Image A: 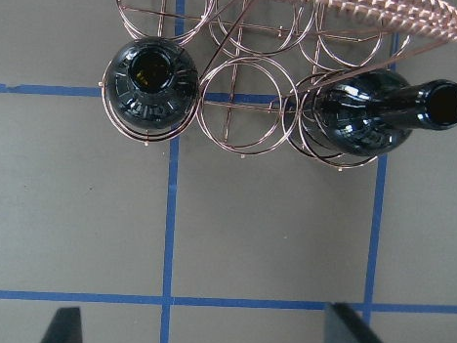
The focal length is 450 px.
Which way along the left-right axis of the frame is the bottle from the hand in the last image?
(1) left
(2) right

1

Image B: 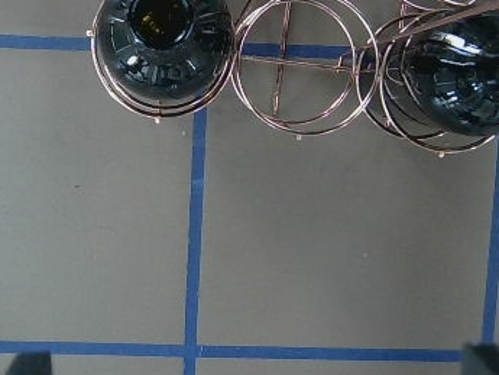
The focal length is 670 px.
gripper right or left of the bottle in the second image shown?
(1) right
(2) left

1

